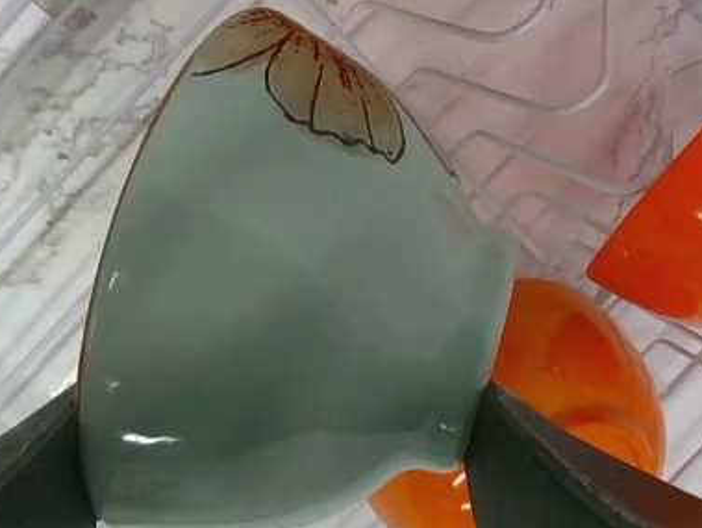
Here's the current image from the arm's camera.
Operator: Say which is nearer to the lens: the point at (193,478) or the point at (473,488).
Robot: The point at (193,478) is the nearer one.
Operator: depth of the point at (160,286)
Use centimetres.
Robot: Looks like 11.2 centimeters.
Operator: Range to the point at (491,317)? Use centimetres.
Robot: Around 13.1 centimeters.
